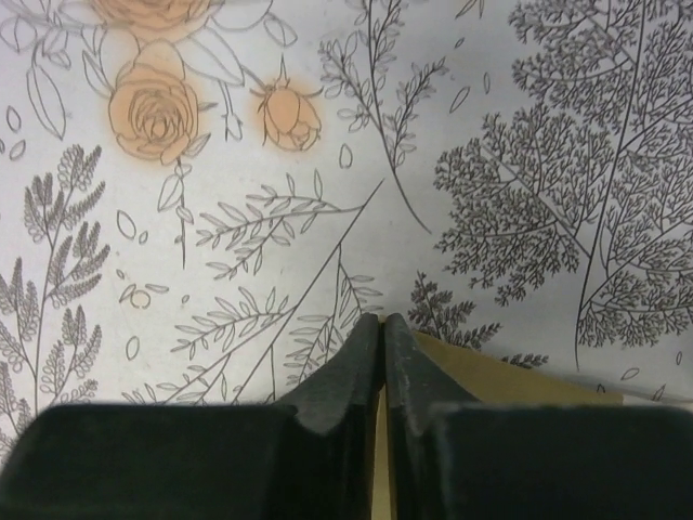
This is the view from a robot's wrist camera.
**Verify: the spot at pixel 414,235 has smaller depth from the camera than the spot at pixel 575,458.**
No.

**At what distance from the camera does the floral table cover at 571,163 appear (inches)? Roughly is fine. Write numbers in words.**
Six inches.

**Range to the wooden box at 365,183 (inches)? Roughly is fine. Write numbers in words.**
Wooden box not visible.

